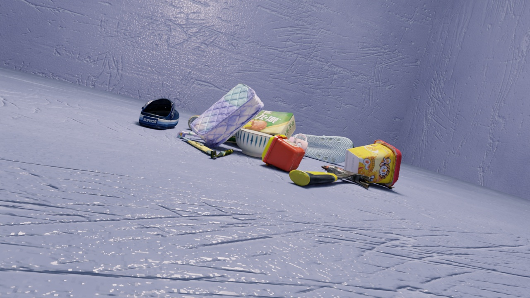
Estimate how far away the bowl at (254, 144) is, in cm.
105.9
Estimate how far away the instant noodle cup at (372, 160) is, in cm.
105.6
